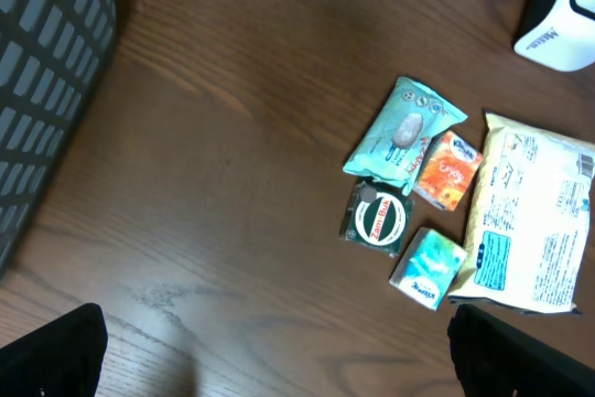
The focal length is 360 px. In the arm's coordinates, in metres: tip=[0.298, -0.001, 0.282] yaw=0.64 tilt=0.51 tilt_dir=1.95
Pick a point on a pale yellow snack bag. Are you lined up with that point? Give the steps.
Pale yellow snack bag: at (530, 210)
Going straight down, the gripper lands at: (234, 239)
Error right in the picture ≈ 0.314 m
Error up in the picture ≈ 0.035 m
Picture right, in the arm's axes = (cos(yaw), sin(yaw)) = (cos(0.64), sin(0.64)) = (0.802, 0.597)
Picture up, in the arm's axes = (-sin(yaw), cos(yaw)) = (-0.597, 0.802)
Move = error right * picture right + error up * picture up = 0.314 * (0.802, 0.597) + 0.035 * (-0.597, 0.802) = (0.231, 0.216) m
New position = tip + move = (0.298, -0.001) + (0.231, 0.216) = (0.529, 0.215) m
Distance to move = sqrt(0.231^2 + 0.216^2) = 0.316 m
Lined up (within 0.02 m)? 0.316 >= 0.02, so no
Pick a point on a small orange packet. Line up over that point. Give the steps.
Small orange packet: at (454, 160)
Going straight down, the gripper lands at: (234, 239)
Error right in the picture ≈ 0.231 m
Error up in the picture ≈ 0.087 m
Picture right, in the arm's axes = (cos(yaw), sin(yaw)) = (cos(0.64), sin(0.64)) = (0.802, 0.597)
Picture up, in the arm's axes = (-sin(yaw), cos(yaw)) = (-0.597, 0.802)
Move = error right * picture right + error up * picture up = 0.231 * (0.802, 0.597) + 0.087 * (-0.597, 0.802) = (0.133, 0.208) m
New position = tip + move = (0.298, -0.001) + (0.133, 0.208) = (0.431, 0.207) m
Distance to move = sqrt(0.133^2 + 0.208^2) = 0.247 m
Already lined up (within 0.02 m)? 0.247 >= 0.02, so no
